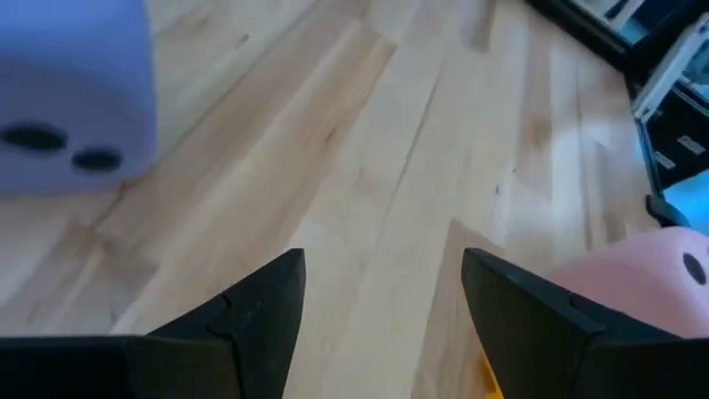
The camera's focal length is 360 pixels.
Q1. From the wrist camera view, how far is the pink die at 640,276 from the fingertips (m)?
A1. The Euclidean distance from the gripper fingertips to the pink die at 640,276 is 0.158 m.

